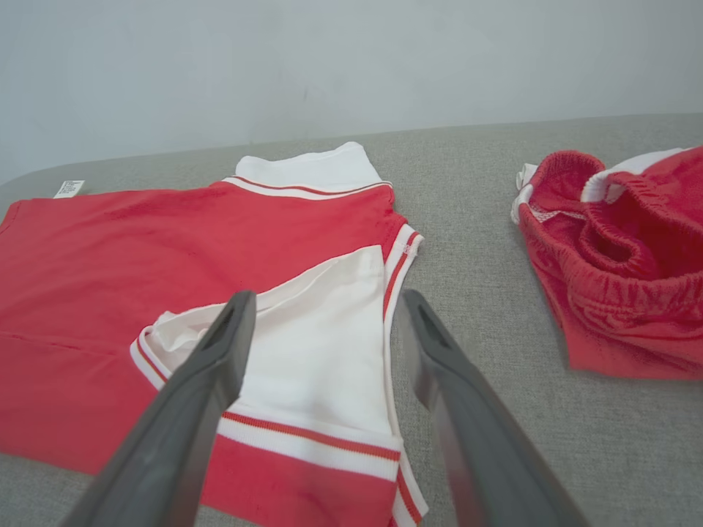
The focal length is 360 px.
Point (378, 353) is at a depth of seven inches.
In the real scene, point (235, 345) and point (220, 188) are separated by ten inches, point to point.
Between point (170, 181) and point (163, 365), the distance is ten inches.
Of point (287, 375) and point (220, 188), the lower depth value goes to point (287, 375).
